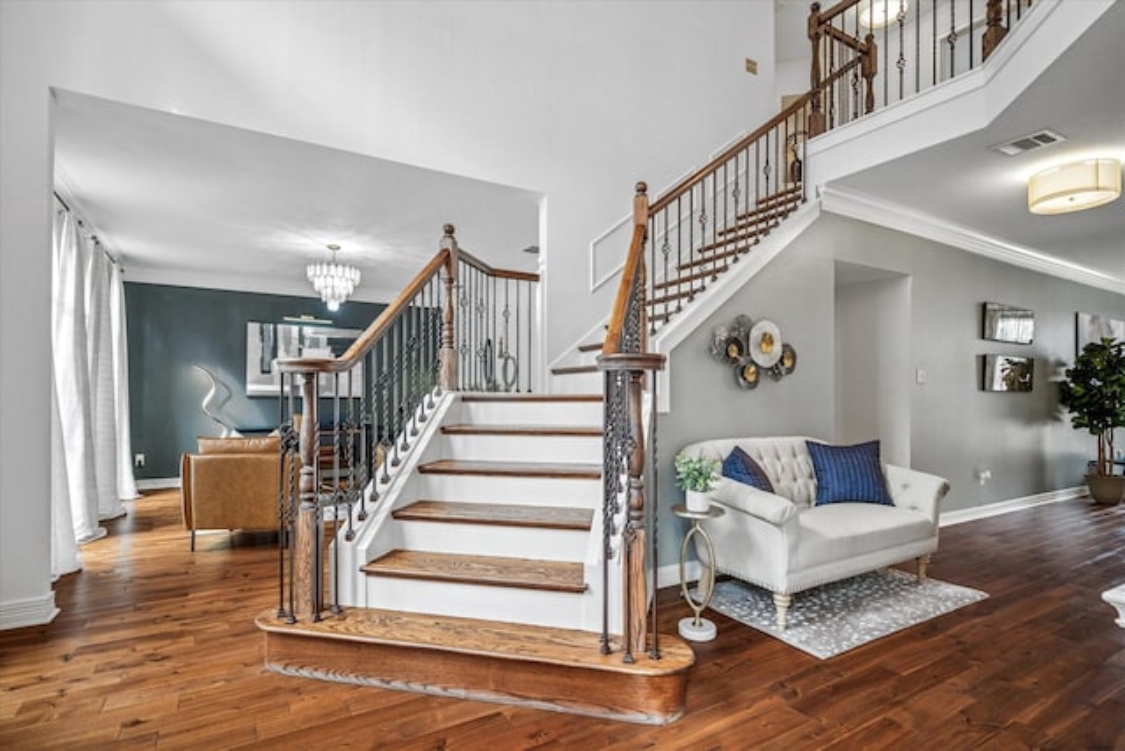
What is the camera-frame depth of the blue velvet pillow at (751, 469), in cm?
328.7
